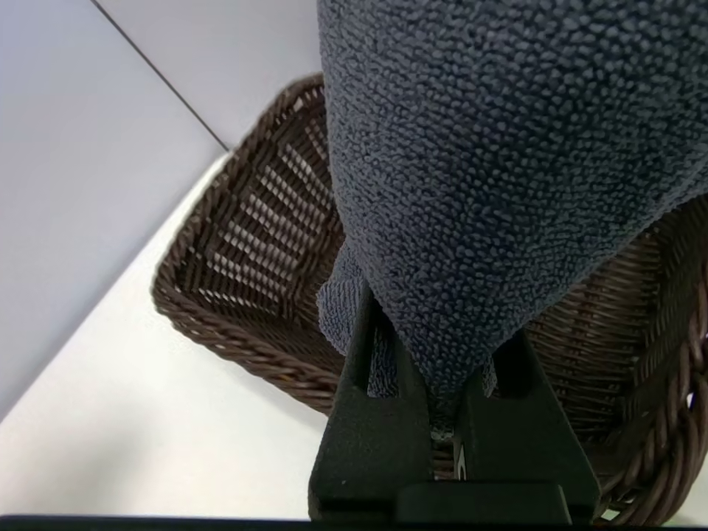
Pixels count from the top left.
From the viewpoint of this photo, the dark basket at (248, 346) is 23.9 cm away.
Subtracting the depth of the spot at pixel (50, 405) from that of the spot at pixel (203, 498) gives -13.4 cm.
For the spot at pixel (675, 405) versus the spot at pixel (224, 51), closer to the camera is the spot at pixel (675, 405).
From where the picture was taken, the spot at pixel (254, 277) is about 34.7 cm away.
